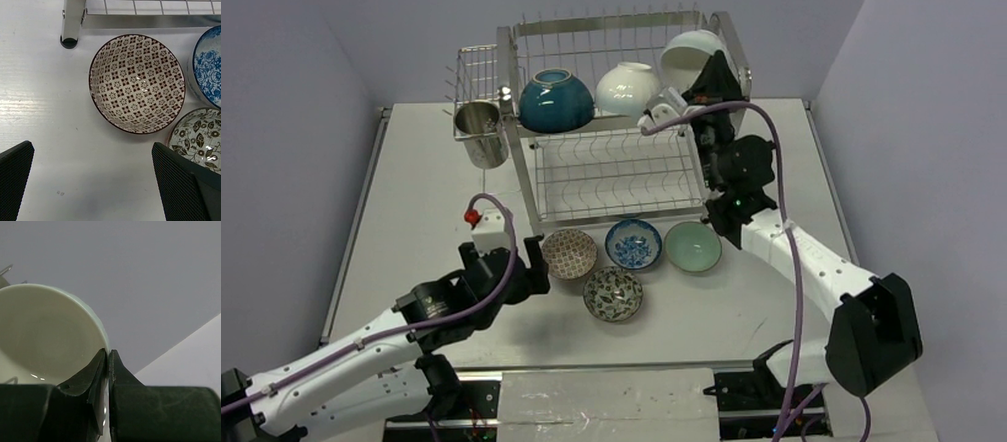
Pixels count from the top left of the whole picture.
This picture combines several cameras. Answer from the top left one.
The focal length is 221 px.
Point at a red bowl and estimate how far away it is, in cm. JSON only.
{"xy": [138, 83], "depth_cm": 29.5}
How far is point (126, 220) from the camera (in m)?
0.287
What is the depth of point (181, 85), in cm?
25.9
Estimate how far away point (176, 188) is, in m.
0.103
